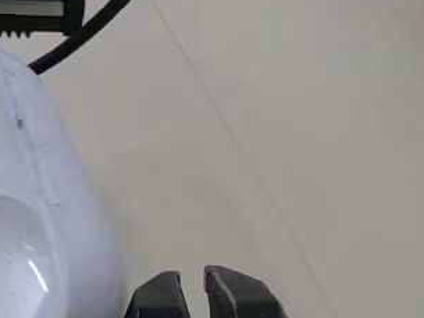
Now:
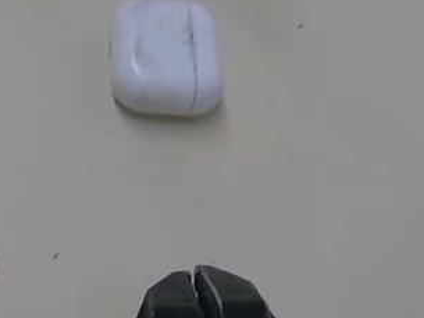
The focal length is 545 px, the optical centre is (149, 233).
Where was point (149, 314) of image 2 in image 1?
on the gripper
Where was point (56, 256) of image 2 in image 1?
out of view
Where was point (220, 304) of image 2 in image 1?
on the gripper
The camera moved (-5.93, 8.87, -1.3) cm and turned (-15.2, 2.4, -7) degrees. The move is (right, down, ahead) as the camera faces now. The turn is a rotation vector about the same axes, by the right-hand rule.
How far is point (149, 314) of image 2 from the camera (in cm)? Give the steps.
Match in image 1: it moves with the camera, so can't triangulate
Depth by eye ≈ 7.6 cm
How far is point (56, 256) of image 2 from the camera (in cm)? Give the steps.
Match in image 1: out of view, so can't triangulate
Depth by eye ≈ 18.4 cm
